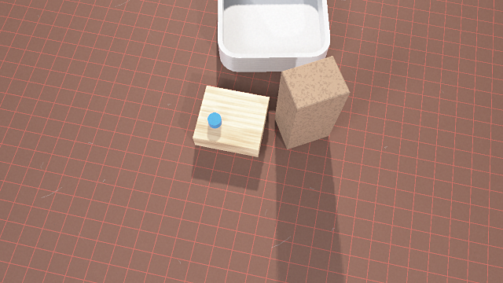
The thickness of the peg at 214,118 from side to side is 13 mm.
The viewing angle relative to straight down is 20 degrees.
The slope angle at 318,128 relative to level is 90 degrees.
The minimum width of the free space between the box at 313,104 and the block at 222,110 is 9 mm.
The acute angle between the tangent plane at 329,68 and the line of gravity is 90 degrees.
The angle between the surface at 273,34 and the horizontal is 0 degrees.
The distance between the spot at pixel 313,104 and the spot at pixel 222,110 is 111 mm.
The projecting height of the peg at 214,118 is 8 mm.
